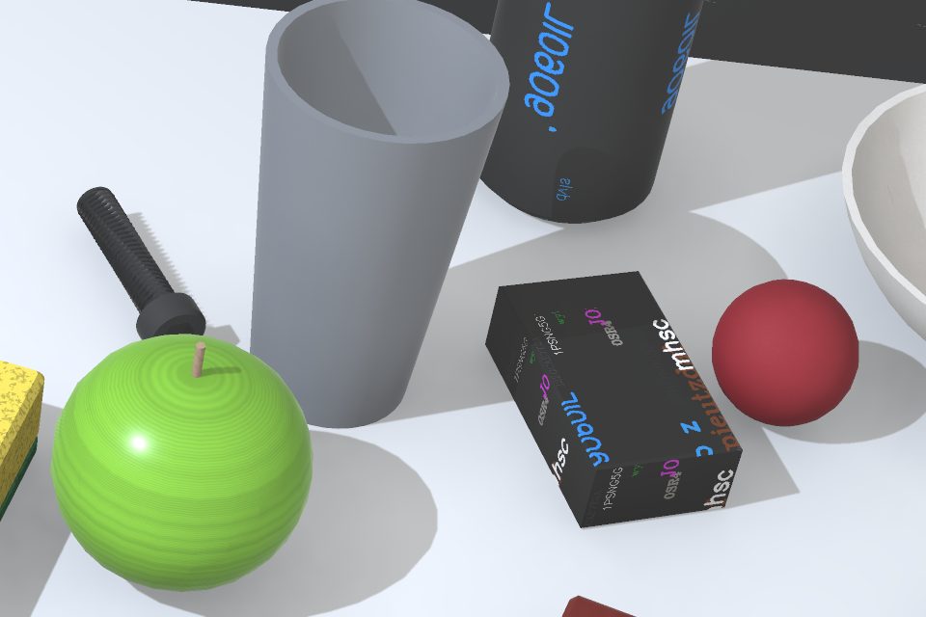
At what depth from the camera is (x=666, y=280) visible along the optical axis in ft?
3.13

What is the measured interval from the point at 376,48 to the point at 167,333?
0.10 m

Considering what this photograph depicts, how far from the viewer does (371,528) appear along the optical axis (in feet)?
2.79

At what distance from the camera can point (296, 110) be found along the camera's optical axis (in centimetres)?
80.6

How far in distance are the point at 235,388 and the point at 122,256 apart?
4.65 inches

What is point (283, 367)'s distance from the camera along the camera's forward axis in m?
0.87

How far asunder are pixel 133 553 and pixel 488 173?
0.726 ft

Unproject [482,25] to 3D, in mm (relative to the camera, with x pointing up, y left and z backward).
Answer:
(110, -8, -1210)

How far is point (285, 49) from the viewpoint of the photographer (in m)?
0.83

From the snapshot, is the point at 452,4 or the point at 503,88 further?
the point at 452,4

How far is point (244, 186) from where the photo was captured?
95.4cm

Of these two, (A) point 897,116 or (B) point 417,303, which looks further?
(A) point 897,116

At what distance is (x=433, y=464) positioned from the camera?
2.872 feet

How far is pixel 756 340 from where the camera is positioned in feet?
2.91

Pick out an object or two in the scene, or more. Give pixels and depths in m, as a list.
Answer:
- bolt (138, 269): 0.894 m
- box (612, 398): 0.872 m

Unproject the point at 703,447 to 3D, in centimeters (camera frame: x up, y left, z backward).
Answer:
(-3.9, -6.7, -86.3)

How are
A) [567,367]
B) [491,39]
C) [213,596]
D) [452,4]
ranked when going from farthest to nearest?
[452,4], [491,39], [567,367], [213,596]

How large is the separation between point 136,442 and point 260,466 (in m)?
0.03
